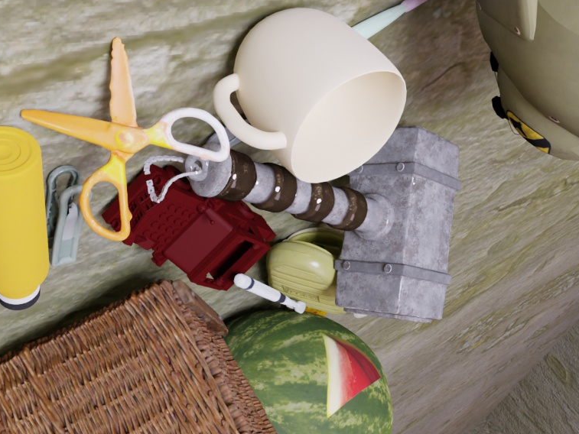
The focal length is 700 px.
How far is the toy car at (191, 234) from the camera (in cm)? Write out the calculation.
Edge pixels: (128, 184), (264, 254)
Actual size across the view: about 12.7 cm
Apparent size = sqrt((264 - 128)^2 + (254 - 184)^2) = 153 px
Distance from the camera = focal length * actual size / apparent size = 700 * 12.7 / 153 = 58.1 cm
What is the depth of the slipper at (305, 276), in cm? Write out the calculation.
Edge pixels: (321, 226), (321, 315)
Actual size across the view: about 9.4 cm
Apparent size = 315 - 226 = 89 px
Distance from the camera = focal length * actual size / apparent size = 700 * 9.4 / 89 = 73.9 cm
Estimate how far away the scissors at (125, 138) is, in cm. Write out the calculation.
Edge pixels: (87, 225), (218, 120)
Actual size across the view: about 10.4 cm
Apparent size = sqrt((218 - 87)^2 + (225 - 120)^2) = 168 px
Distance from the camera = focal length * actual size / apparent size = 700 * 10.4 / 168 = 43.3 cm
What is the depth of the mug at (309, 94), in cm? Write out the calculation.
Edge pixels: (239, 45), (386, 142)
Actual size across the view: about 12.0 cm
Apparent size = sqrt((386 - 239)^2 + (142 - 45)^2) = 176 px
Distance from the camera = focal length * actual size / apparent size = 700 * 12.0 / 176 = 47.7 cm
